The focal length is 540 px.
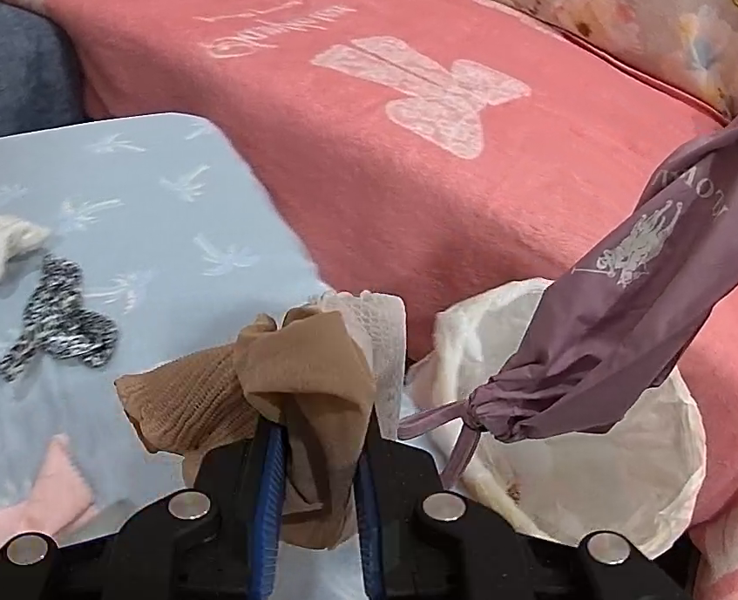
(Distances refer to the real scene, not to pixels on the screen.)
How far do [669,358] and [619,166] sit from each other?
53.6 centimetres

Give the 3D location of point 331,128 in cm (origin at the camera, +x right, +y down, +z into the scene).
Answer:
(-3.4, -16.4, 49.4)

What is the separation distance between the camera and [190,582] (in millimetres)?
65

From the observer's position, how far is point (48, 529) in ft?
0.729

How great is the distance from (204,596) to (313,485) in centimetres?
4.3

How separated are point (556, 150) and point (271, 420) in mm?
558

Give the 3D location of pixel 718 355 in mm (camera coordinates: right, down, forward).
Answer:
(336, 57, 434)

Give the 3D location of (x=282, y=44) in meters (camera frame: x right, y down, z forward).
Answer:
(-0.095, -0.292, 0.558)

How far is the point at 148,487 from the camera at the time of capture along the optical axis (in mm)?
261

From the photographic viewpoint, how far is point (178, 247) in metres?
0.382

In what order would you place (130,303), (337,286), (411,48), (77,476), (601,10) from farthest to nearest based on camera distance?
1. (601,10)
2. (411,48)
3. (337,286)
4. (130,303)
5. (77,476)

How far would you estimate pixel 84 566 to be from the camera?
2.60 inches

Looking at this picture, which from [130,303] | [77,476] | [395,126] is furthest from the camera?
[395,126]

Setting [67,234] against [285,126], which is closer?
[67,234]

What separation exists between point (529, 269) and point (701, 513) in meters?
0.370

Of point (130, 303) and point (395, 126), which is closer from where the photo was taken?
point (130, 303)

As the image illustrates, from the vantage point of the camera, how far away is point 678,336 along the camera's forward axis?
13.1cm

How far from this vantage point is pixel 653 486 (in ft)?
1.289

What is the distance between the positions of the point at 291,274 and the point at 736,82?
3.137ft

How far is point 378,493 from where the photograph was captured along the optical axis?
85mm

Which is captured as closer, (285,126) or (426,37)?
(285,126)

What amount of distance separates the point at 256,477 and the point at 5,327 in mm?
298

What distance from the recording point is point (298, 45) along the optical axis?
0.564 metres
